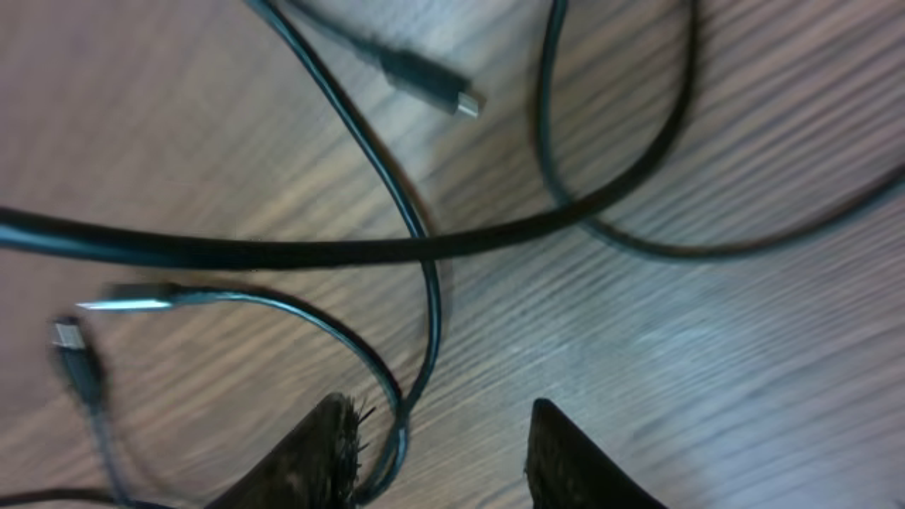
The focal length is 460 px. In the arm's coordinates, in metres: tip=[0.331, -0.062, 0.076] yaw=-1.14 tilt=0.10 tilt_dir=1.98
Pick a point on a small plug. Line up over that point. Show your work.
Small plug: pixel (416, 72)
Where the gripper would land: (471, 257)
Offset right in the image: about -0.019 m
Offset up in the image: about 0.062 m
Image right, in the arm's axes = (cos(yaw), sin(yaw)) = (cos(-1.14), sin(-1.14)) = (0.418, -0.909)
Image up, in the arm's axes = (-sin(yaw), cos(yaw)) = (0.909, 0.418)
Move = offset right * image right + offset up * image up = -0.019 * (0.418, -0.909) + 0.062 * (0.909, 0.418) = (0.048, 0.043) m
New position = tip + move = (0.331, -0.062) + (0.048, 0.043) = (0.379, -0.019) m
Distance to move = sqrt(0.048^2 + 0.043^2) = 0.064 m
Lined up to begin with (within 0.02 m)? 0.064 >= 0.02, so no
